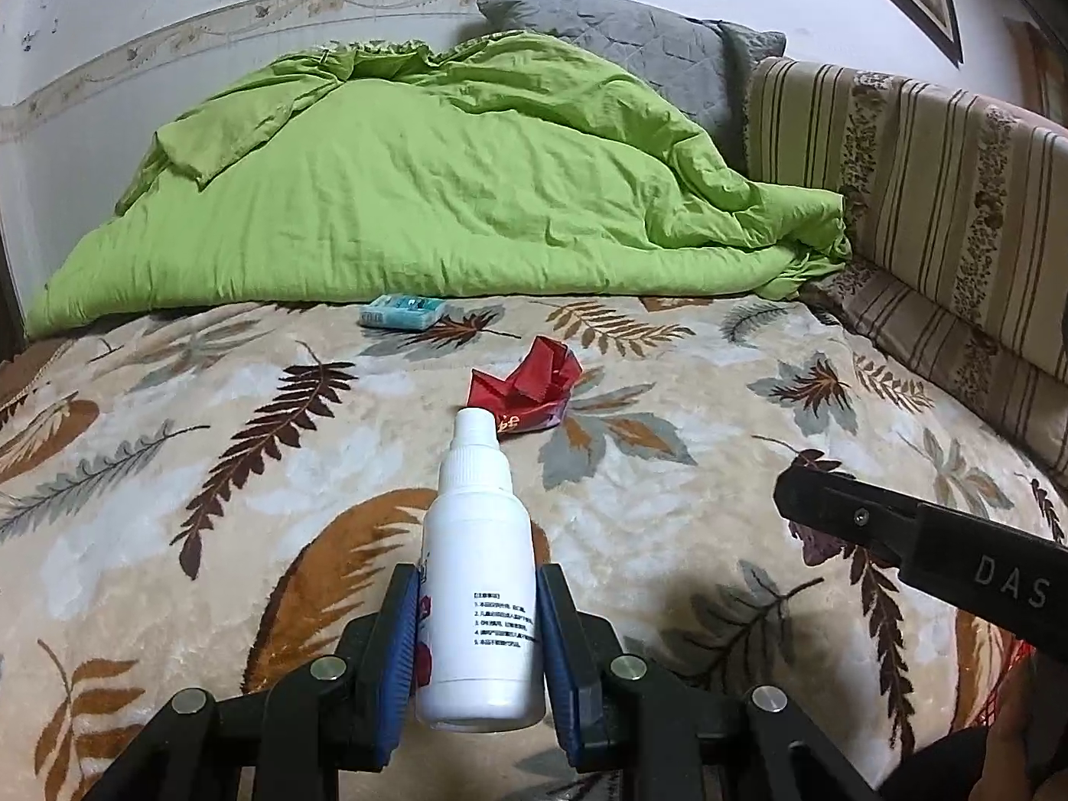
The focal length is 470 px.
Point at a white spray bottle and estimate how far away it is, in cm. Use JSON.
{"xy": [480, 653], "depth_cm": 9.1}
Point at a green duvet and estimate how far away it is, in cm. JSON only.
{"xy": [509, 163], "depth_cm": 56.9}
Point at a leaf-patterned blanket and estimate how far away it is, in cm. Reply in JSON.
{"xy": [212, 487], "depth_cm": 24.1}
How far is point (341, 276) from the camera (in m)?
0.492
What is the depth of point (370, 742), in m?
0.065
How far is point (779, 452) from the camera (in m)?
0.287
